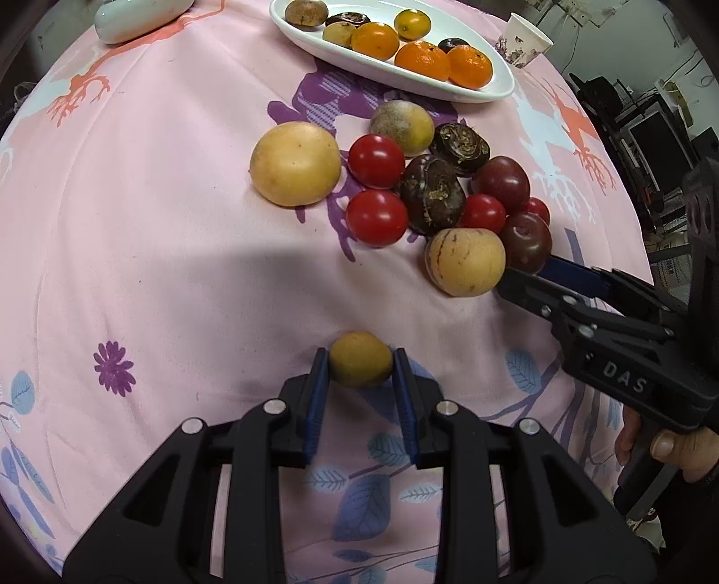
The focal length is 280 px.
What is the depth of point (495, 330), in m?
0.153
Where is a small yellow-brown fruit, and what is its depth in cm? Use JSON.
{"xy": [463, 260], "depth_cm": 11.7}
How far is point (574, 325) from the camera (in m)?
0.091
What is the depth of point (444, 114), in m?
0.187
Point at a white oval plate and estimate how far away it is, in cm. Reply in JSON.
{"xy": [425, 84], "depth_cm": 14.7}
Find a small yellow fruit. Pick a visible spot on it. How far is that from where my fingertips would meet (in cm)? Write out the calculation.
Where the fingertips would meet: at (358, 358), depth ≈ 13.1 cm
Small yellow fruit: at (360, 361), depth ≈ 10.9 cm
Forward = object depth − fingertip depth = 10.9 − 13.1 = -2.2 cm
Right of the fingertips ≈ 0.1 cm
Down from the fingertips ≈ -0.4 cm
Straight-line distance = √(forward² + right² + down²) = √((-2.2)² + 0.1² + (-0.4)²) = 2.2 cm
